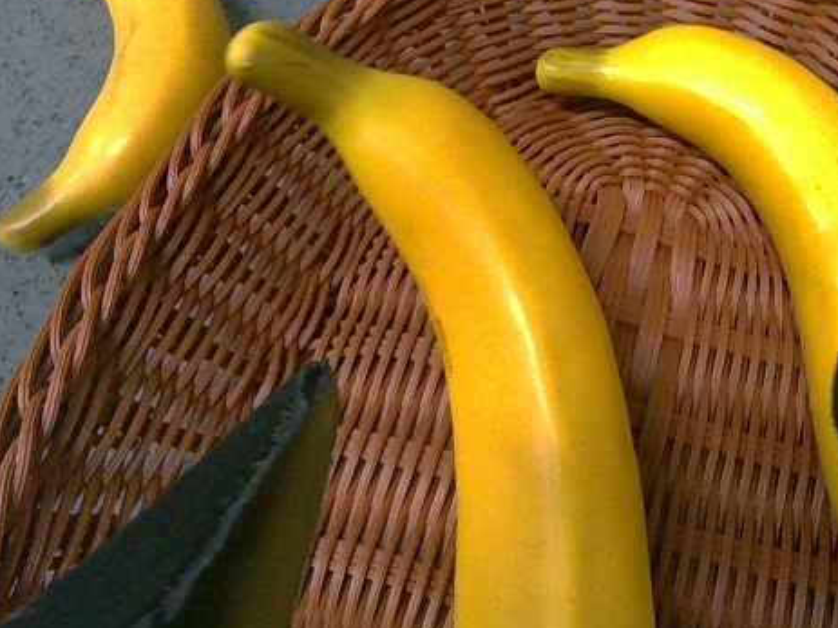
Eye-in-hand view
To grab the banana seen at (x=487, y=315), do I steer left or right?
left
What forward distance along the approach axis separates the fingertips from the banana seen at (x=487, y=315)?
4.9 cm
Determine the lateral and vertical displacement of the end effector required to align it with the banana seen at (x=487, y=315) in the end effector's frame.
left by 1.2 cm / down by 2.8 cm
